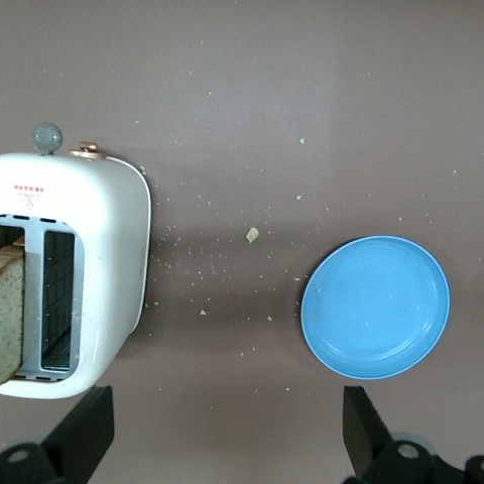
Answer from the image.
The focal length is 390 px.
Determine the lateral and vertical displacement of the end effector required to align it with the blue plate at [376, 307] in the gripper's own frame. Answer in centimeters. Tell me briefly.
The gripper should go 17.6 centimeters right and 5.2 centimeters down.

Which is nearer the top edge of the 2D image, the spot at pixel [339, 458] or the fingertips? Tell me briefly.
The fingertips are nearer the top of the 2D image than the spot at pixel [339, 458].

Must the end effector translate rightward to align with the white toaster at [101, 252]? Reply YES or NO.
NO

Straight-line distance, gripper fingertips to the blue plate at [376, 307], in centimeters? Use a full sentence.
Measured at the fingertips, my distance to the blue plate at [376, 307] is 40.8 centimeters.

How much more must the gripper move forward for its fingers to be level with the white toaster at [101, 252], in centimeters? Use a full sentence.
The forward offset of the white toaster at [101, 252] from the gripper's fingertips along the tool axis is 17.4 centimeters.

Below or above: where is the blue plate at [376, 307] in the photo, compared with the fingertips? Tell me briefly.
In the photo, the blue plate at [376, 307] is above the fingertips.

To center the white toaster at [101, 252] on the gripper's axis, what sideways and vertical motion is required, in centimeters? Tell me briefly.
You'd move 12.1 centimeters left and 4.2 centimeters up.

